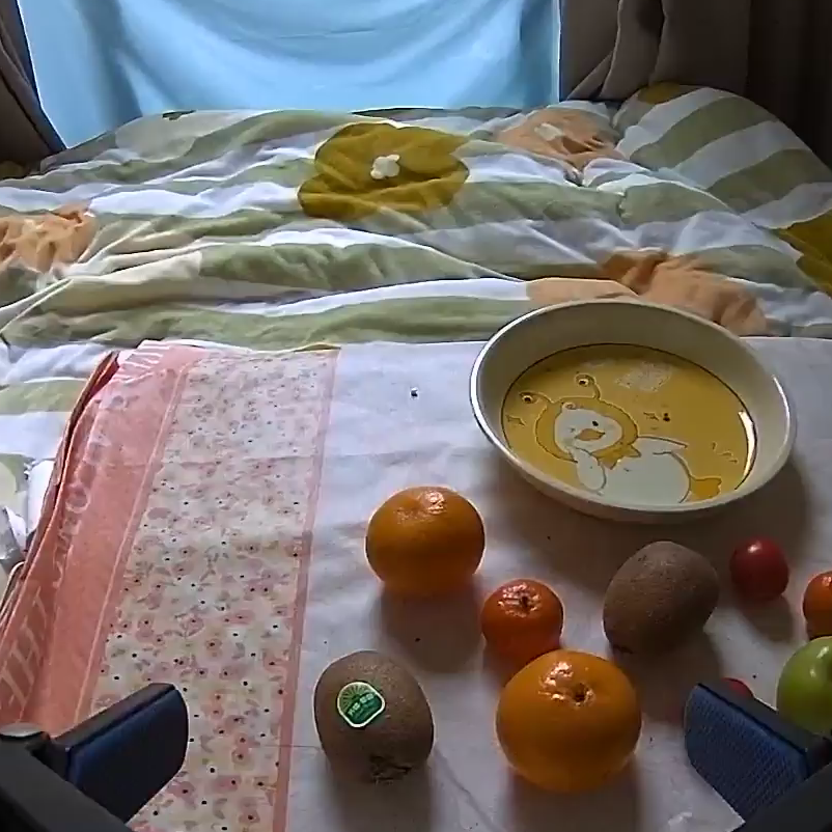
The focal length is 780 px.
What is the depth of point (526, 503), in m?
0.442
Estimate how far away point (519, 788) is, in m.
0.327
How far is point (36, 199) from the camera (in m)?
1.154
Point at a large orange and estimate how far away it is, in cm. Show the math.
Pixel: (571, 718)
Edges: (496, 720), (640, 720)
Size in pixels = 640 - 496 = 144 px
Actual size: about 6.0 cm
Distance from the camera = focal length * actual size / size in pixels = 780 * 6.0 / 144 = 32.5 cm
